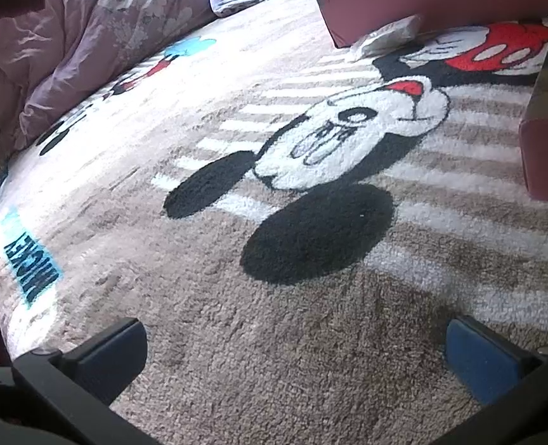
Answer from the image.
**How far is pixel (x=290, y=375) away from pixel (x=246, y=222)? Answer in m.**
About 0.096 m apart.

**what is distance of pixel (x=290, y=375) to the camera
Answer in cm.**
The camera is 14.8 cm from pixel (x=290, y=375).

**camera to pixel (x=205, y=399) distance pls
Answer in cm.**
15.6 cm, roughly.

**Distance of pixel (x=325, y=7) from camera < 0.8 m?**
Yes.

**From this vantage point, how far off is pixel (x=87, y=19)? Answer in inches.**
About 33.1 in.

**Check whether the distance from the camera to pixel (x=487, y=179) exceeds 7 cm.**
Yes.

